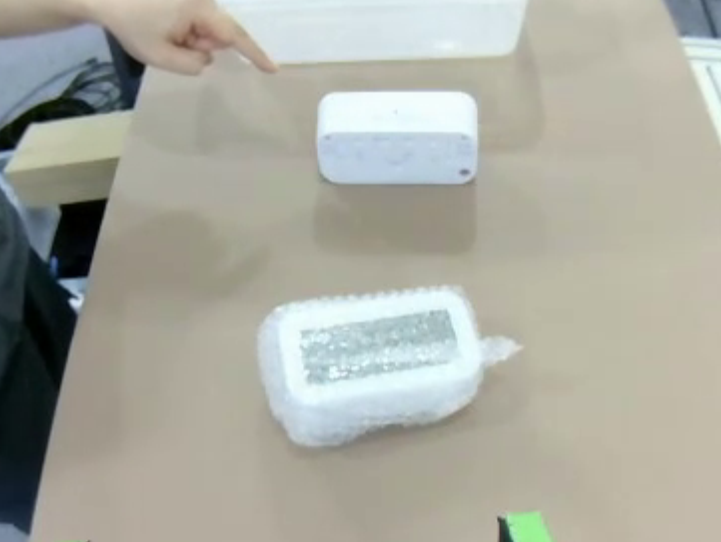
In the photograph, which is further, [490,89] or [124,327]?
[490,89]

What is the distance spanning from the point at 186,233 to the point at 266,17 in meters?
0.228

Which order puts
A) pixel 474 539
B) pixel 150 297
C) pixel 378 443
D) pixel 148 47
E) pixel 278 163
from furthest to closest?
1. pixel 278 163
2. pixel 150 297
3. pixel 148 47
4. pixel 378 443
5. pixel 474 539

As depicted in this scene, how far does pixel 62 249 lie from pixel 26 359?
1.040m

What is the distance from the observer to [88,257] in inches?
66.10

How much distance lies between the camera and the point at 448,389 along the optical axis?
1.575 ft

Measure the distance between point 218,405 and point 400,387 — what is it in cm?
15.1

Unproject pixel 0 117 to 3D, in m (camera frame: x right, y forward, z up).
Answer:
(-1.156, 2.137, 0.527)

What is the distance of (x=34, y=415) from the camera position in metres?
0.746

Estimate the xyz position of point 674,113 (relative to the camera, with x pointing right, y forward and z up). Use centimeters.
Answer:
(31.8, 68.2, 16.4)

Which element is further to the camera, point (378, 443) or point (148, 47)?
point (148, 47)

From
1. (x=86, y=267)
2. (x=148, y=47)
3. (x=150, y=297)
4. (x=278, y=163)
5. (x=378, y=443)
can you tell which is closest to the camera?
(x=378, y=443)

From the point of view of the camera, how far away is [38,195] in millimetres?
1706

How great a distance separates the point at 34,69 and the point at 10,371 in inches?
74.79

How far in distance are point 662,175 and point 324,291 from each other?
333 mm

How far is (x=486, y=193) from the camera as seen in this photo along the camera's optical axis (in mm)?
636

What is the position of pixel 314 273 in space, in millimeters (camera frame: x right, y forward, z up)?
(-38, 602, -1)

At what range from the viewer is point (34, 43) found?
92.41 inches

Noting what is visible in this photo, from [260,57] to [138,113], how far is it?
0.207 m

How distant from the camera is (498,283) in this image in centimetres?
58.5

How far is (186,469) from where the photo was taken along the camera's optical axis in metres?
0.512

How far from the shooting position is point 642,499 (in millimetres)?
477

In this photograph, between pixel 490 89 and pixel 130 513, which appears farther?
pixel 490 89
